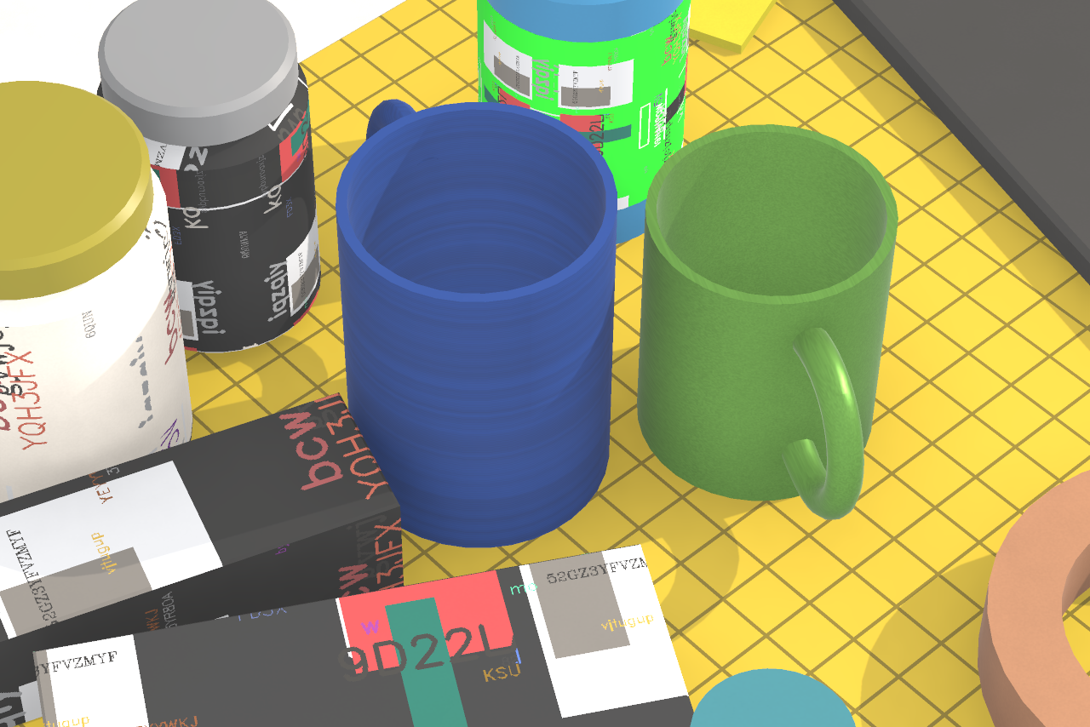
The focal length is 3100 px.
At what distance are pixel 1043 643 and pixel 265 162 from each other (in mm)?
252

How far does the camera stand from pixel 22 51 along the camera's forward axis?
217.4cm

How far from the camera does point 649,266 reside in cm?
85.2

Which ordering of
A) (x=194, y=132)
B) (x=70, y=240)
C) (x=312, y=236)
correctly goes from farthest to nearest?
(x=312, y=236) > (x=194, y=132) > (x=70, y=240)

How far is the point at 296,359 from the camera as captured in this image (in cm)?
92.3

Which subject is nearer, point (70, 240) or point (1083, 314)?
point (70, 240)

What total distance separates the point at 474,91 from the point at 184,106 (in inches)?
6.74

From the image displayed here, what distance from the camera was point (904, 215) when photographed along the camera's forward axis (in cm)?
96.4

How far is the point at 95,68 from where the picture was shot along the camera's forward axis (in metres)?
2.16

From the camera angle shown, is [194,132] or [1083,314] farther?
[1083,314]

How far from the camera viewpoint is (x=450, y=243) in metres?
0.89

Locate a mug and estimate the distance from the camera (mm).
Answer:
(479,369), 819 mm

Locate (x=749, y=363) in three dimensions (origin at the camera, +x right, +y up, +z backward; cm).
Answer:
(5.6, 0.0, -84.4)

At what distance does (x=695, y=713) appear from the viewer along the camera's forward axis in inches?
21.90

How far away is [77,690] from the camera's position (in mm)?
787

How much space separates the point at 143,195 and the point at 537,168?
0.371ft

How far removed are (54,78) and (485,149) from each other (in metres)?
1.34

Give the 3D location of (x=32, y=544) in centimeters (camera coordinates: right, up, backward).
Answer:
(-13.6, -4.8, -82.6)
